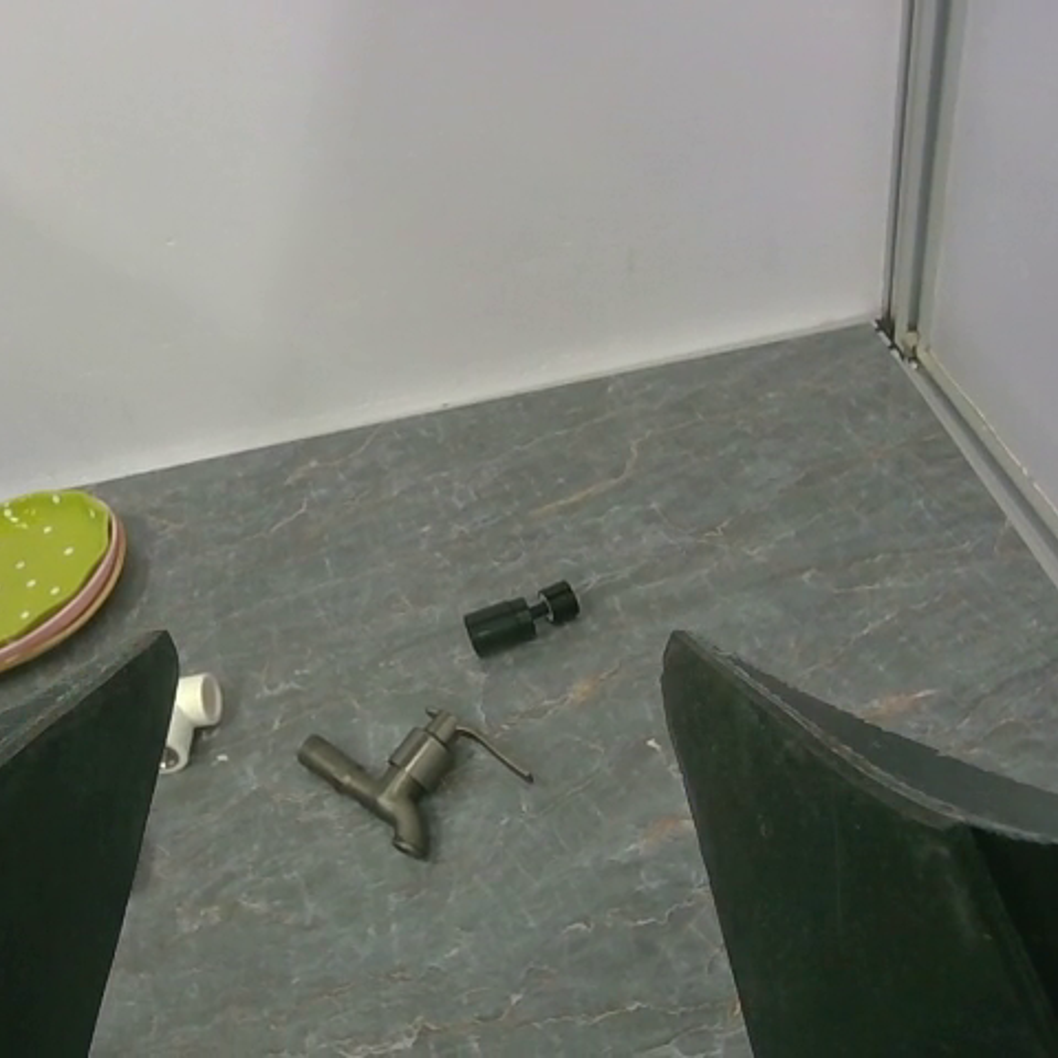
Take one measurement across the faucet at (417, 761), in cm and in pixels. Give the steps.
Real span ≈ 6.8 cm
Edge pixels: (372, 812), (456, 719)
Apparent span = sqrt((456 - 372)^2 + (812 - 719)^2) = 125 px
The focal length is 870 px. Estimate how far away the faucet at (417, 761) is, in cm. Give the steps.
Depth = focal length * real span / apparent span = 870 * 6.8 / 125 = 47.3 cm
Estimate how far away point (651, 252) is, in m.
0.710
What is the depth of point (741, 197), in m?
0.678
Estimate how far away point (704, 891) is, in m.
0.405
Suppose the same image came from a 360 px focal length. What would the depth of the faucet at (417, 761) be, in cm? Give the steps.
Depth = focal length * real span / apparent span = 360 * 6.8 / 125 = 19.6 cm
